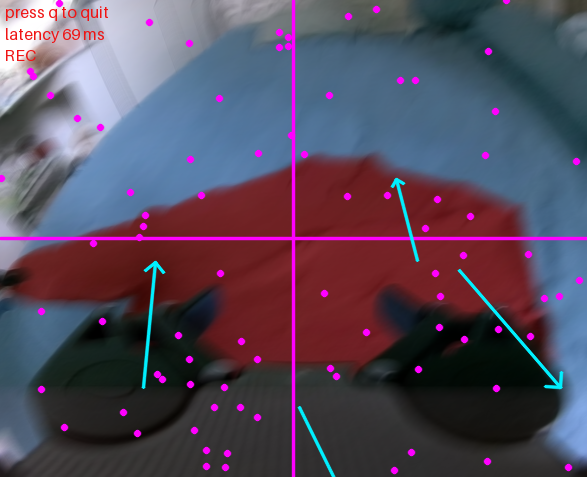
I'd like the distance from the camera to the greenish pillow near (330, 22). Roughly 80.0 cm
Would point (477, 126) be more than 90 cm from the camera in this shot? Nope
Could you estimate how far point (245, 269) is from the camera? Roughly 27.6 cm
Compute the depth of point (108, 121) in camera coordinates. Roughly 76.0 cm
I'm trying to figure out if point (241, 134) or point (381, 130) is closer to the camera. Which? Point (381, 130)
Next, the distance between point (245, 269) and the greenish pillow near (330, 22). Roughly 99.8 cm
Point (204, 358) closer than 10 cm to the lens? Yep
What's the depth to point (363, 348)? Roughly 20.7 cm
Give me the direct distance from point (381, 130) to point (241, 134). Roughly 24.1 cm
